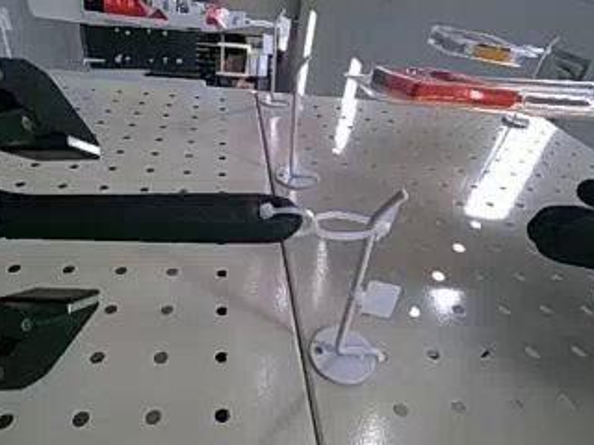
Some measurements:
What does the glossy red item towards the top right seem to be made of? It seems to be made of shiny, partly see-through plastic.
Give me the direct distance from the point at (409, 190) to the point at (275, 236). I need it in cm. Going straight from the point at (409, 190) to the point at (275, 236) covers 24.2 centimetres.
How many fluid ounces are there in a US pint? There are 16 US fluid ounces in a US pint.
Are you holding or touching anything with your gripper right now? Nothing that I can see
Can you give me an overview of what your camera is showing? I'm looking at a pale panel full of rows of holes, with white hooks fixed along a dark seam and bright lights reflecting off its surface. A long black object with a rounded end hangs from the nearest hook by a pale loop, and dark jaws show at the left edge. Further back are a red and clear item, a yellow and clear one, and some white packaging with red print.
What is the distance between the white hook at pixel (359, 297) and the spot at pixel (151, 217), measured point to point? I need it in cm. Measured point to point, the white hook at pixel (359, 297) and the spot at pixel (151, 217) are 9.2 centimetres apart.
So how far away from us is the white hook at pixel (359, 297) in this picture? I need it in cm. The depth of the white hook at pixel (359, 297) is 17.2 centimetres.
